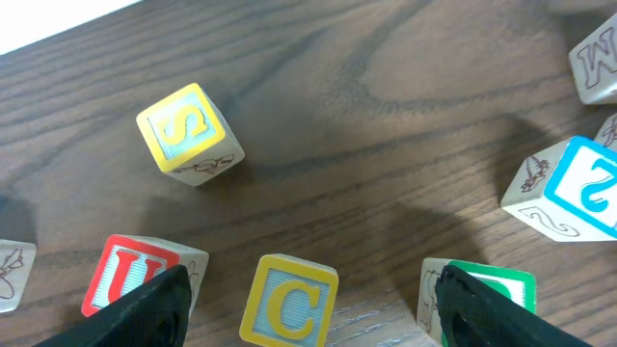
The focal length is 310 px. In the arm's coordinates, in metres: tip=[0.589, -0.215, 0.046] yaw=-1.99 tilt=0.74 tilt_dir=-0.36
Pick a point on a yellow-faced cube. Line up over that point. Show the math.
Yellow-faced cube: at (290, 305)
Spot straight below the gripper: (310, 282)
Error right in the picture ≈ -0.006 m
Error up in the picture ≈ -0.008 m
Picture right, in the arm's axes = (cos(yaw), sin(yaw)) = (cos(-1.99), sin(-1.99)) = (-0.407, -0.913)
Picture up, in the arm's axes = (-sin(yaw), cos(yaw)) = (0.913, -0.407)
Move = error right * picture right + error up * picture up = -0.006 * (-0.407, -0.913) + (-0.008) * (0.913, -0.407) = (-0.005, 0.009) m
Target = tip + move = (0.589, -0.215) + (-0.005, 0.009) = (0.584, -0.206) m
Length of the move = sqrt((-0.005)^2 + 0.009^2) = 0.010 m
Lined up already (within 0.02 m)? 0.010 < 0.02, so yes
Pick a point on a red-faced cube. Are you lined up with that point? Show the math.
Red-faced cube: at (138, 256)
Spot straight below the gripper: (310, 282)
Error right in the picture ≈ -0.065 m
Error up in the picture ≈ 0.007 m
Picture right, in the arm's axes = (cos(yaw), sin(yaw)) = (cos(-1.99), sin(-1.99)) = (-0.407, -0.913)
Picture up, in the arm's axes = (-sin(yaw), cos(yaw)) = (0.913, -0.407)
Move = error right * picture right + error up * picture up = -0.065 * (-0.407, -0.913) + 0.007 * (0.913, -0.407) = (0.033, 0.056) m
Target = tip + move = (0.589, -0.215) + (0.033, 0.056) = (0.622, -0.159) m
Length of the move = sqrt(0.033^2 + 0.056^2) = 0.065 m
Lined up (within 0.02 m)? 0.065 >= 0.02, so no
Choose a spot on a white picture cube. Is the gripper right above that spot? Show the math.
White picture cube: at (560, 197)
Spot straight below the gripper: (310, 282)
Error right in the picture ≈ 0.091 m
Error up in the picture ≈ 0.030 m
Picture right, in the arm's axes = (cos(yaw), sin(yaw)) = (cos(-1.99), sin(-1.99)) = (-0.407, -0.913)
Picture up, in the arm's axes = (-sin(yaw), cos(yaw)) = (0.913, -0.407)
Move = error right * picture right + error up * picture up = 0.091 * (-0.407, -0.913) + 0.030 * (0.913, -0.407) = (-0.010, -0.095) m
Target = tip + move = (0.589, -0.215) + (-0.010, -0.095) = (0.579, -0.310) m
Length of the move = sqrt((-0.010)^2 + (-0.095)^2) = 0.096 m
Lined up (within 0.02 m)? 0.096 >= 0.02, so no
